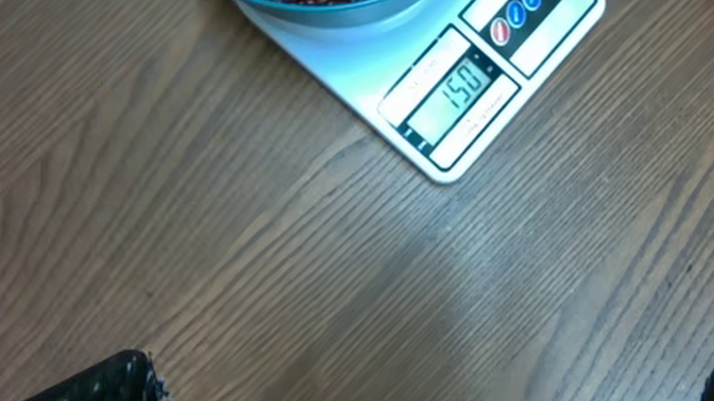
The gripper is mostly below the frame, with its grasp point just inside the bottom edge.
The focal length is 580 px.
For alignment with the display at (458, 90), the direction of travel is right.
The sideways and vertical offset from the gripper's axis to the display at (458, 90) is 1.1 cm to the right and 2.6 cm down.
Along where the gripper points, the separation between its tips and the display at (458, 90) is 24.8 cm.
